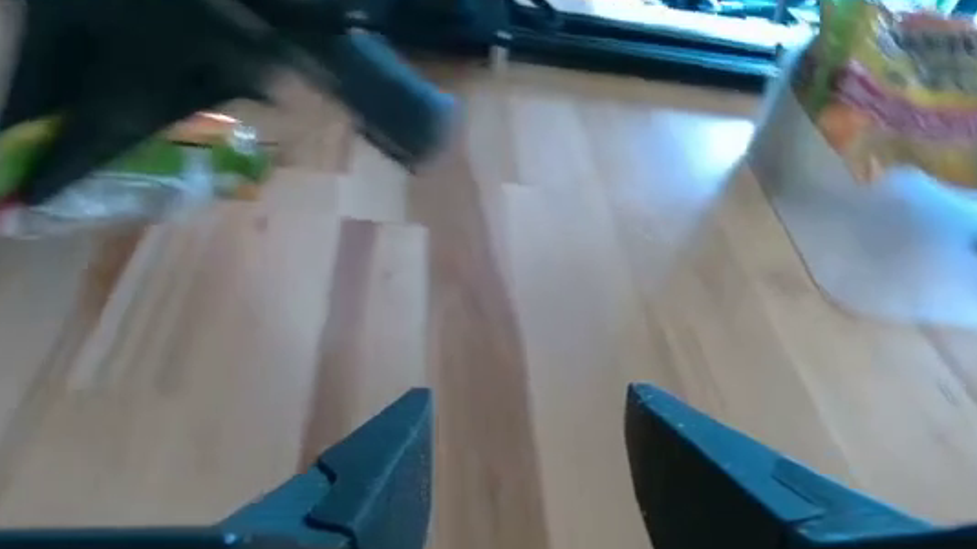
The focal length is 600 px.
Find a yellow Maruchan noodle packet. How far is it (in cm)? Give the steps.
Pixel: (917, 79)
Endpoints: (901, 164), (936, 14)
Span in pixels = √((936 − 901)² + (164 − 14)²) = 154 px
Physical span ≈ 8.7 cm
Distance from the camera = focal length × physical span ÷ span in pixels = 600 × 8.7 ÷ 154 = 33.9 cm
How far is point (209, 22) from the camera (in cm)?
16.5
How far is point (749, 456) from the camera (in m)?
0.075
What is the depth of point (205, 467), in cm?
20.2
